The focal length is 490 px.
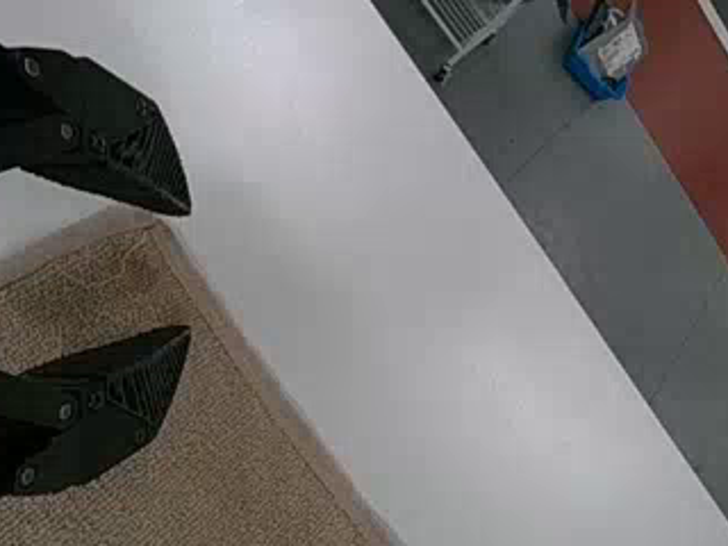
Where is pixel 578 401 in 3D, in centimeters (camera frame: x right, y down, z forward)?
(12.7, 7.6, 29.2)

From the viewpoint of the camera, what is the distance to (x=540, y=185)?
148.5 cm

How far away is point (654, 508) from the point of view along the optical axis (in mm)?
305

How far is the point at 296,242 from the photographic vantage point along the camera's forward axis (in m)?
0.23

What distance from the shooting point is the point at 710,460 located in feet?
5.32

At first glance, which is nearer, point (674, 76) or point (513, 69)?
point (513, 69)

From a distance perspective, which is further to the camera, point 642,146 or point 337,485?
point 642,146

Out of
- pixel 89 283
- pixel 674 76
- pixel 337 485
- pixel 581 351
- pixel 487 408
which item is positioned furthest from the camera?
pixel 674 76

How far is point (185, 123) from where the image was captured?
21.7cm

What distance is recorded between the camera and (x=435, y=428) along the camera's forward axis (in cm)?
24.6

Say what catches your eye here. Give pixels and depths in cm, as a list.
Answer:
- towel [255,453]: 20.5 cm

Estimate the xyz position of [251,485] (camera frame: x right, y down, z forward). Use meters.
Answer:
(-0.046, 0.088, 0.202)

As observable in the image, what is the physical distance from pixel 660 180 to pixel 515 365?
1842mm

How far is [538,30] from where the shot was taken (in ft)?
5.31

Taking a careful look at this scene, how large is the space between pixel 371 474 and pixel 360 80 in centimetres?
19.9

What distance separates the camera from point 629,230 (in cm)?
163.9

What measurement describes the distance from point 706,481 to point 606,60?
1405mm

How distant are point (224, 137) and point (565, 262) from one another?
141.8 centimetres
